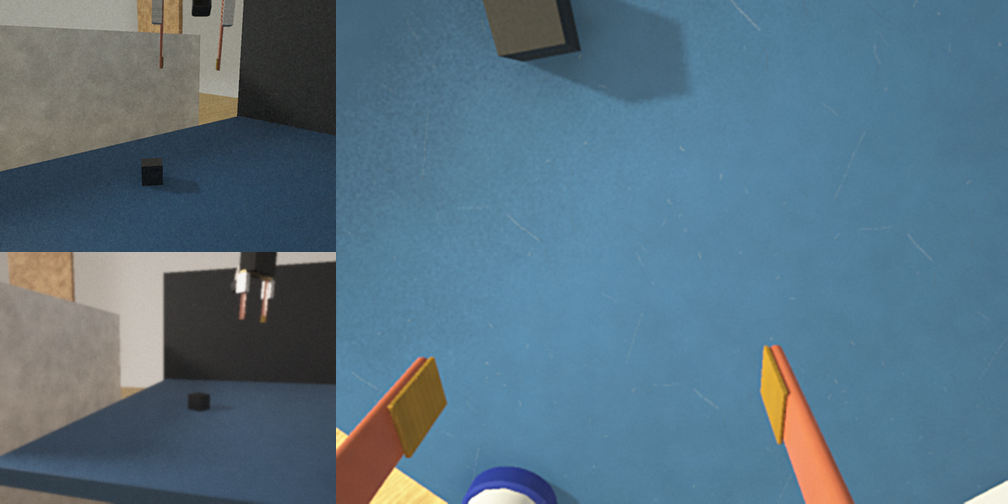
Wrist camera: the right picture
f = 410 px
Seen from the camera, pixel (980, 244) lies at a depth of 32.2 cm.
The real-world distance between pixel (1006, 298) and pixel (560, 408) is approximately 39.3 cm.
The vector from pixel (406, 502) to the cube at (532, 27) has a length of 170.9 cm.
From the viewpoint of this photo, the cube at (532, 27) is 23.9 cm away.
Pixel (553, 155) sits 30.4 cm from the camera.
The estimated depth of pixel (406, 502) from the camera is 139.0 cm.
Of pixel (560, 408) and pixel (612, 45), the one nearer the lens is pixel (612, 45).
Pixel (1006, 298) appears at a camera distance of 33.7 cm.
